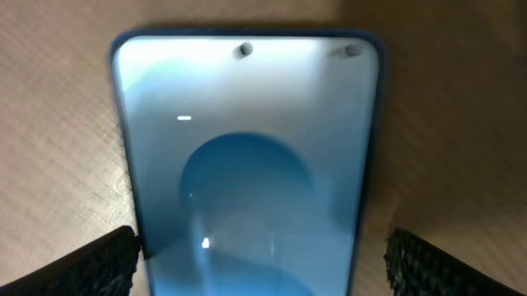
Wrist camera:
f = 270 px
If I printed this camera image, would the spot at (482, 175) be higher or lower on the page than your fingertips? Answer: Higher
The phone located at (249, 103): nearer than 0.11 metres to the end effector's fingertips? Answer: Yes
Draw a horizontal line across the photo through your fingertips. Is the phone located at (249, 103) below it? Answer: No
